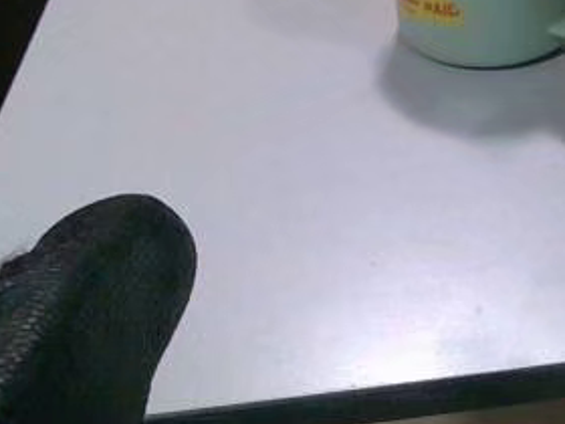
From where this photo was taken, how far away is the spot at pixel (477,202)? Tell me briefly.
26.6 cm from the camera.
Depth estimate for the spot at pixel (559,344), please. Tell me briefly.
About 22.1 cm.
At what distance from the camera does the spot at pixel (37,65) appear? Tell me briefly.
It's roughly 36.7 cm from the lens.
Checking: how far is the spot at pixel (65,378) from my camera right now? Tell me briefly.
The spot at pixel (65,378) sits about 7.0 cm away.
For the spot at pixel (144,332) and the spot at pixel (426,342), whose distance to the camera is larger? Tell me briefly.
That's the spot at pixel (426,342).
